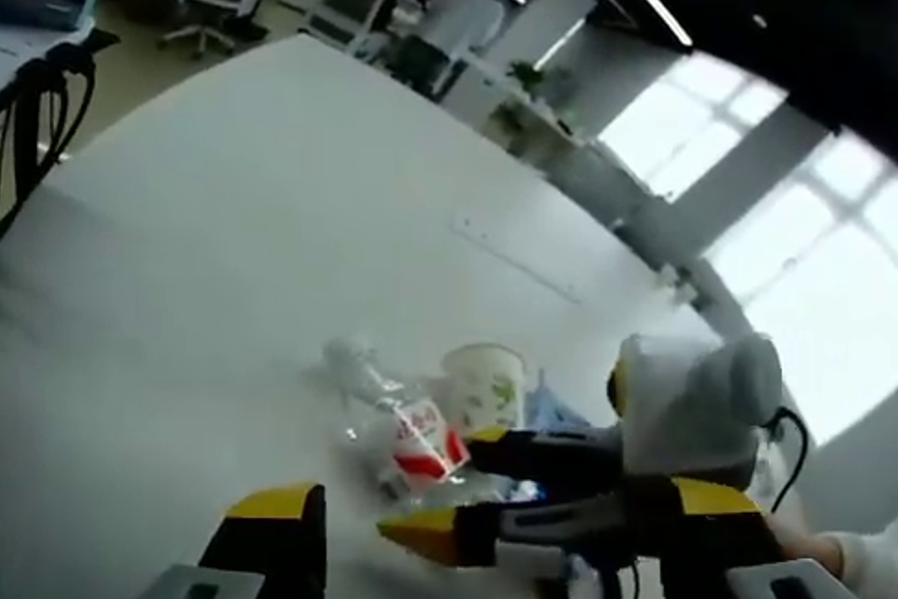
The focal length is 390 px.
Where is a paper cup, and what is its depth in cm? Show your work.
Position in the image: (485, 373)
Edge pixels: (450, 393), (523, 382)
Size in pixels = √((523 - 450)² + (393 - 382)²) = 74 px
True size ≈ 5.9 cm
Distance from the camera = focal length × true size / size in pixels = 390 × 5.9 / 74 = 31.1 cm
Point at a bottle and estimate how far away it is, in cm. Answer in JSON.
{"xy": [428, 452], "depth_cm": 21.9}
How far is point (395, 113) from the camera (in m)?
0.708
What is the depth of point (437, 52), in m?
2.214
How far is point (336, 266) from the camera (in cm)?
34.3
